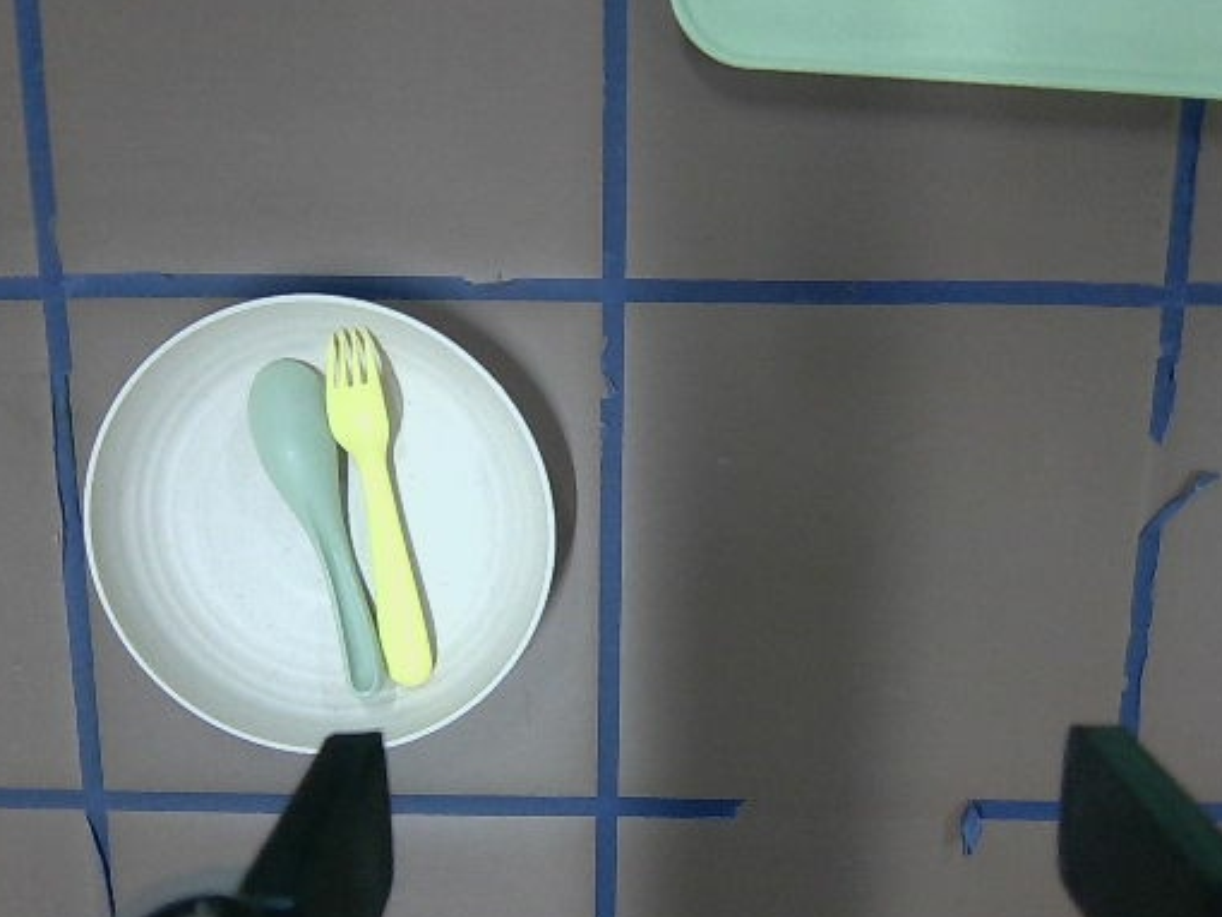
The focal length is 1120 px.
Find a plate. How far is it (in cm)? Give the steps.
Location: (202, 562)
Edges: (85, 523), (553, 523)
Apparent size = 553 − 85 = 468 px
True size ≈ 19.7 cm
Depth = focal length × true size / apparent size = 1120 × 19.7 / 468 = 47.1 cm
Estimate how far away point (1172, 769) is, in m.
0.520
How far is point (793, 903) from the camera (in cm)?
53.5
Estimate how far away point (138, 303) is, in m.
0.476
